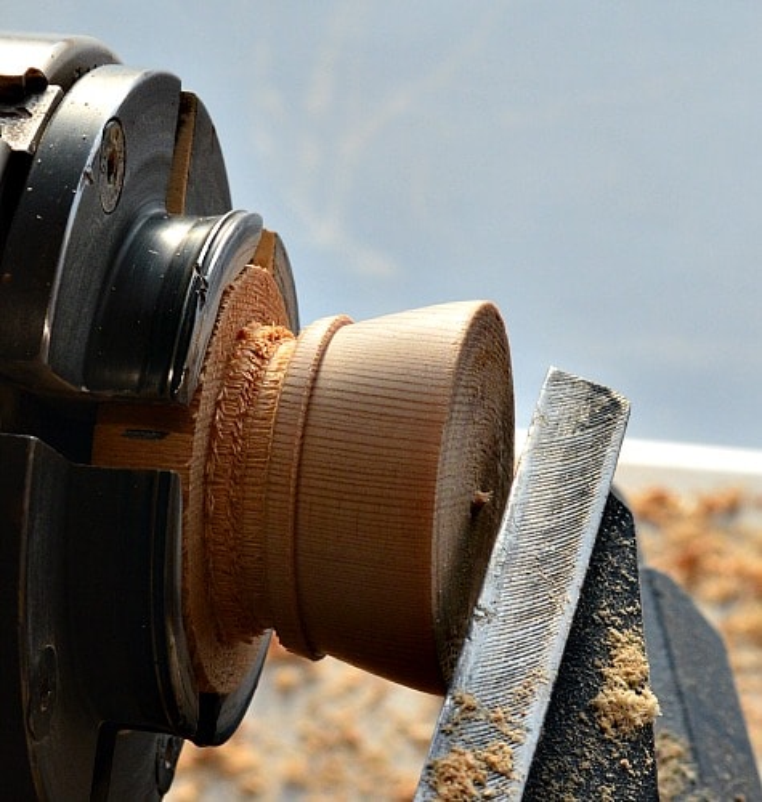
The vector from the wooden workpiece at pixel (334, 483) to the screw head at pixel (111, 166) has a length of 53 millimetres.
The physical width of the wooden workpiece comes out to 58 millimetres.
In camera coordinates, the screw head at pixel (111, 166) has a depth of 259 millimetres.
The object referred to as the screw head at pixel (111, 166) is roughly 13 millimetres long.
